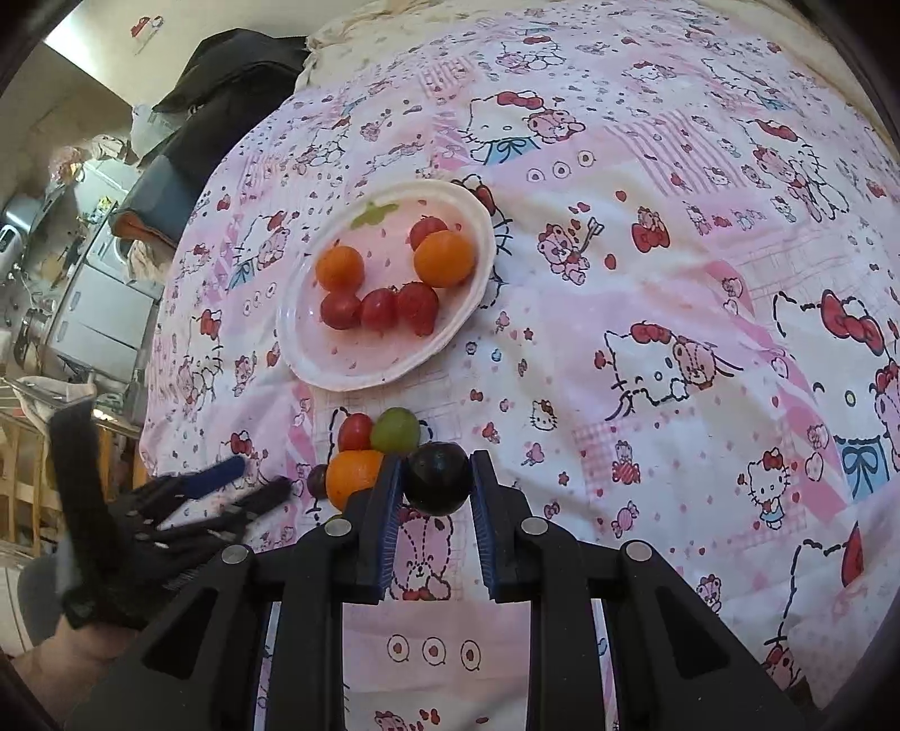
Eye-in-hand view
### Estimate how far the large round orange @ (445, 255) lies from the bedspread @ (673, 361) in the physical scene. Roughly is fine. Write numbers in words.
sixteen centimetres

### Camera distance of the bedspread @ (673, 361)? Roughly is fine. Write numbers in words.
fifteen centimetres

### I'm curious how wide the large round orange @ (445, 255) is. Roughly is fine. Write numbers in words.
four centimetres

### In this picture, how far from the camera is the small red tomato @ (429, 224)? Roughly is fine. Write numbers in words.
twenty-five centimetres

